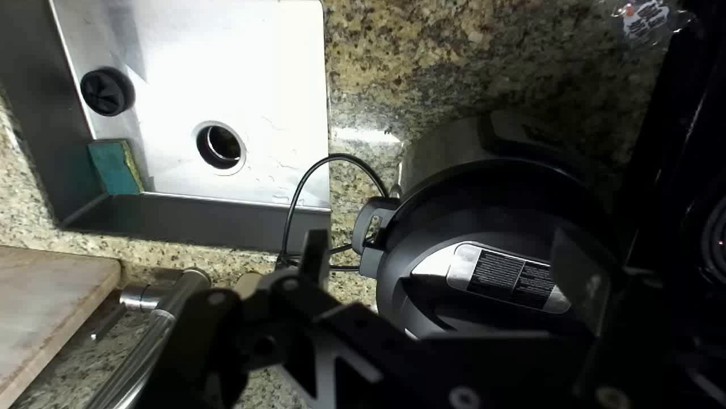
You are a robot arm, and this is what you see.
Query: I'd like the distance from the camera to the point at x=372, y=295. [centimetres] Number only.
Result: 70.1
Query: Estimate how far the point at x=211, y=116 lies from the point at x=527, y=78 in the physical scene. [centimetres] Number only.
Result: 55.1
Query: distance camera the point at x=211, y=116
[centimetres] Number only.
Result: 77.3
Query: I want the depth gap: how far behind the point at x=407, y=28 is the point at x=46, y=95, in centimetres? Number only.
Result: 22.2
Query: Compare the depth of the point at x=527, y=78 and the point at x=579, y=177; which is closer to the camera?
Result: point at x=579, y=177
